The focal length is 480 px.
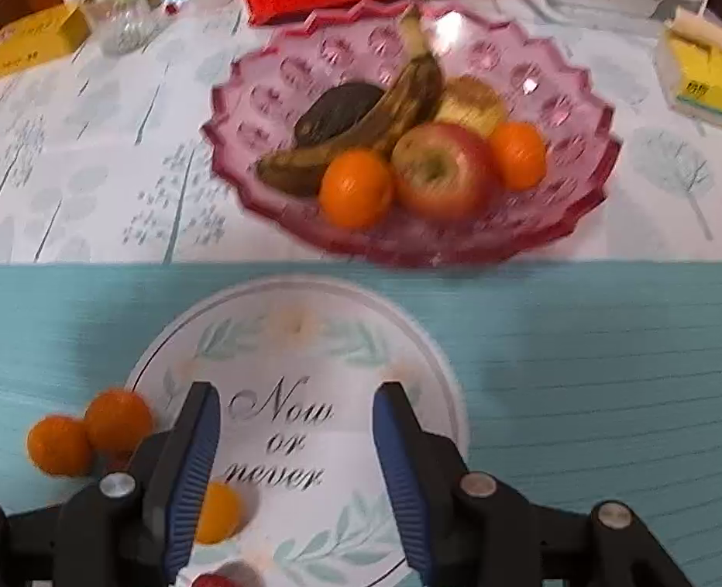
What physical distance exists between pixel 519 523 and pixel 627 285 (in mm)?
271

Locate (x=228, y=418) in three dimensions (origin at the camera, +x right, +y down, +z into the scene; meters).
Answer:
(-0.074, 0.072, 0.258)

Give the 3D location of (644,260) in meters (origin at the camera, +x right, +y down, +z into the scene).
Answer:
(0.206, -0.021, 0.298)

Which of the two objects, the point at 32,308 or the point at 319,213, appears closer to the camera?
the point at 319,213

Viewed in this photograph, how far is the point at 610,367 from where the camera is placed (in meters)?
0.262

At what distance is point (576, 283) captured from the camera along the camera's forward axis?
292 millimetres

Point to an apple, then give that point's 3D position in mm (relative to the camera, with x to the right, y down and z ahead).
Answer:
(441,172), at (46, -66, 256)

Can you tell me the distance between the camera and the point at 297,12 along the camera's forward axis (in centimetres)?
45.2

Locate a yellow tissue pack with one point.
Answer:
[716,87]

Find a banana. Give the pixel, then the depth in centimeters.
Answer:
(372,126), 28.5 centimeters

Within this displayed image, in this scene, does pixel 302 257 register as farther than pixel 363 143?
Yes

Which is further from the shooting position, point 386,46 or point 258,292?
point 386,46

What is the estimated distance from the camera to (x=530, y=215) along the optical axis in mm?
270

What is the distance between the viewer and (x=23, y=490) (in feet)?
0.753

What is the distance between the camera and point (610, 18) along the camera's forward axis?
447 millimetres

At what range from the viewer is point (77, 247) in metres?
0.326

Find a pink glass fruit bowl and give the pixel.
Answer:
[565,79]

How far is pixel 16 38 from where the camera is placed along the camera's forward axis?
0.474 meters

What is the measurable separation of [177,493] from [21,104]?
60.8 centimetres

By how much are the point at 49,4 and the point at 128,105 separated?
18.00 inches

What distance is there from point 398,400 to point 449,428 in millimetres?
152
